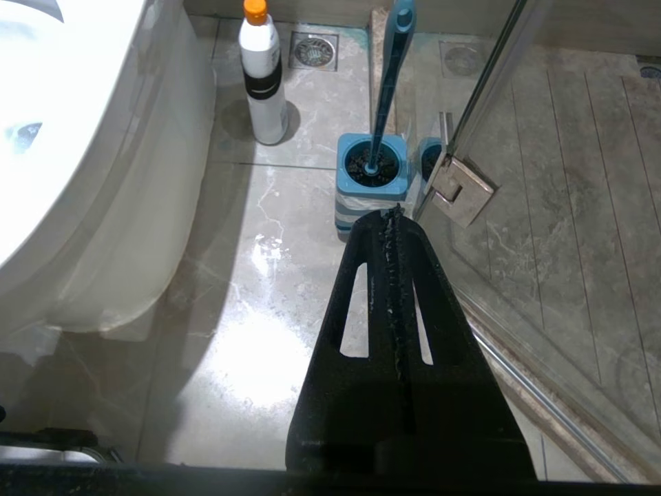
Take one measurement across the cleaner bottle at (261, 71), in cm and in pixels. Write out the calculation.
Physical size ≈ 6.2 cm
Opposite edges: (243, 74), (282, 69)
Size in the image = √((282 − 243)² + (74 − 69)²) = 39 px
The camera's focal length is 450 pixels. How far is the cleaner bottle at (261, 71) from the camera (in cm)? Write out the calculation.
Distance = focal length × physical size ÷ size in the image = 450 × 6.2 ÷ 39 = 71.5 cm
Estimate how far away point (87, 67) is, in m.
0.384
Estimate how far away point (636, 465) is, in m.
0.608
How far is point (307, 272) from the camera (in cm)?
75.0
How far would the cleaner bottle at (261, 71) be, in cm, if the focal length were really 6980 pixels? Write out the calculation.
Distance = focal length × physical size ÷ size in the image = 6980 × 6.2 ÷ 39 = 1109.6 cm
